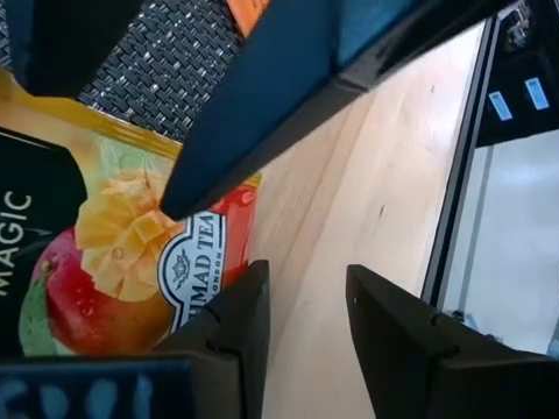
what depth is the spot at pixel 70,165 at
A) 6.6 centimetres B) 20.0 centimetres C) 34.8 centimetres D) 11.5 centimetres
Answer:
A
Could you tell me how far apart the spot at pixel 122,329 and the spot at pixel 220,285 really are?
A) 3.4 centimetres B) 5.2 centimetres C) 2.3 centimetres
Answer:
C
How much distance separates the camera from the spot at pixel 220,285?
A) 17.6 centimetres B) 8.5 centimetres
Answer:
B
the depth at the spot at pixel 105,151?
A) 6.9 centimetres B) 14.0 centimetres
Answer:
A
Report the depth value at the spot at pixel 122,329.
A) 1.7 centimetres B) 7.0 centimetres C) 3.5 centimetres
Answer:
B
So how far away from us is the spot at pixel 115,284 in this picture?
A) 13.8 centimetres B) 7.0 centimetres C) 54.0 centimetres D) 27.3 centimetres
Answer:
B
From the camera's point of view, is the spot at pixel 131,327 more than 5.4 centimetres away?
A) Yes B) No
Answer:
A
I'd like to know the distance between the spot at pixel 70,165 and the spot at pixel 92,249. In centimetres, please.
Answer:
1.5 centimetres
